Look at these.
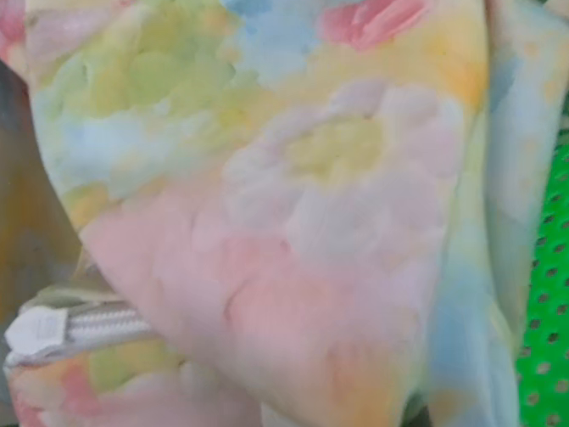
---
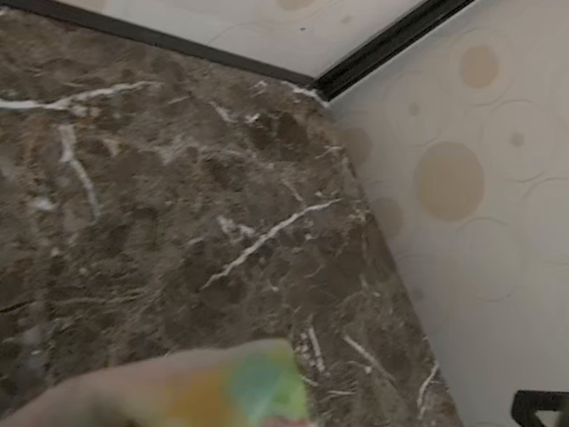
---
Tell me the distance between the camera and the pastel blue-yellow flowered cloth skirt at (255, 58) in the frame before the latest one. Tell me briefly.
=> Somewhere near 155 millimetres.
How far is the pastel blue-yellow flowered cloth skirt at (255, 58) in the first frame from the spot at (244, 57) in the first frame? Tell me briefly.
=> Best guess: 3 millimetres.
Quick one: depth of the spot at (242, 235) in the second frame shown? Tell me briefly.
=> About 541 millimetres.
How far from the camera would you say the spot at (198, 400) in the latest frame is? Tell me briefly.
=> Approximately 97 millimetres.
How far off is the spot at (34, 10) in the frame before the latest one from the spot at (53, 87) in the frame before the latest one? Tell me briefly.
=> approx 29 millimetres
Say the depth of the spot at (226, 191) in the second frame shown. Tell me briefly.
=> Approximately 550 millimetres.
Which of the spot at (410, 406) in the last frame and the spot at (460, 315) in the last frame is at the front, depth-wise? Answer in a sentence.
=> The spot at (410, 406) in the last frame is nearer the lens.
